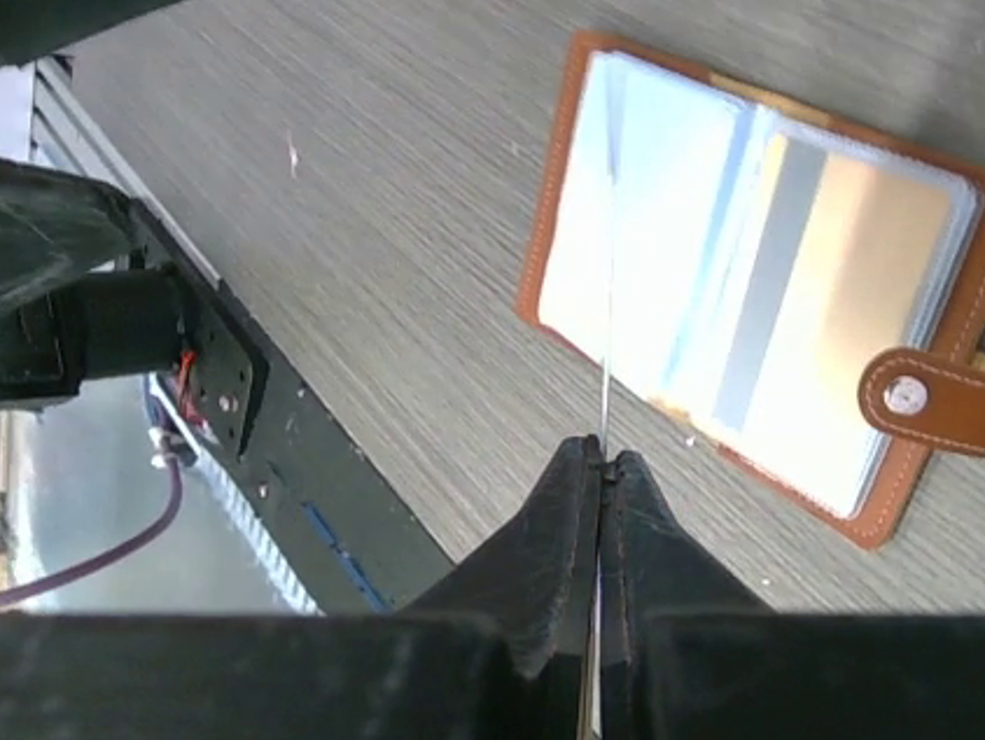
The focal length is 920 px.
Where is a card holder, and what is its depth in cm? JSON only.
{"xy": [932, 398], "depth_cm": 20.8}
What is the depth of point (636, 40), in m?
0.290
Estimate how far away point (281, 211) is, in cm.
46.2
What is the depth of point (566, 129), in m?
0.304
